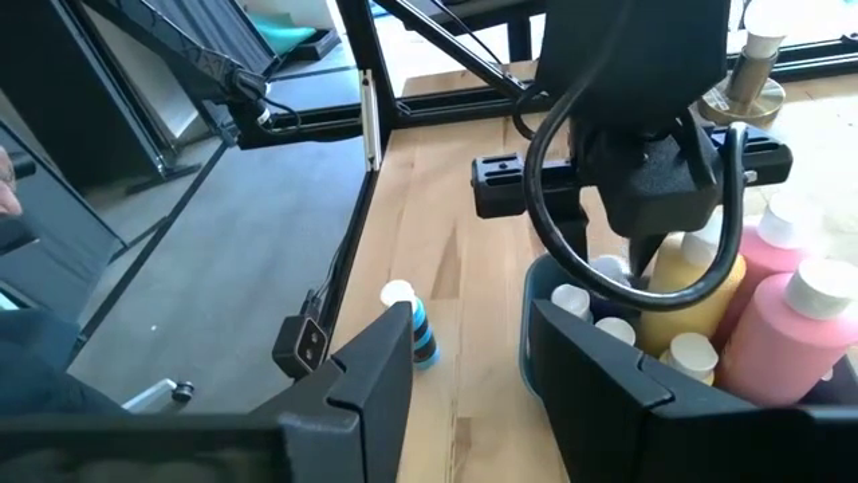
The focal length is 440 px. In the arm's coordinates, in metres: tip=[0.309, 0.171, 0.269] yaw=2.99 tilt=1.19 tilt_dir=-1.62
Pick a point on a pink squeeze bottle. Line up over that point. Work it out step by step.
Pink squeeze bottle: pixel (791, 334)
Spot straight below the gripper: below the picture
Gap right in the picture ~ 0.148 m
Gap up in the picture ~ 0.069 m
Picture right, in the arm's axes = (cos(yaw), sin(yaw)) = (cos(2.99), sin(2.99)) = (-0.989, 0.151)
Picture up, in the arm's axes = (-sin(yaw), cos(yaw)) = (-0.151, -0.989)
Move = gap right * picture right + gap up * picture up = 0.148 * (-0.989, 0.151) + 0.069 * (-0.151, -0.989) = (-0.157, -0.046) m
Goal = tip + move = (0.309, 0.171) + (-0.157, -0.046) = (0.152, 0.125) m
Distance to move = sqrt((-0.157)**2 + (-0.046)**2) = 0.164 m
Lined up before moving (within 0.02 m)? 0.164 >= 0.02, so no
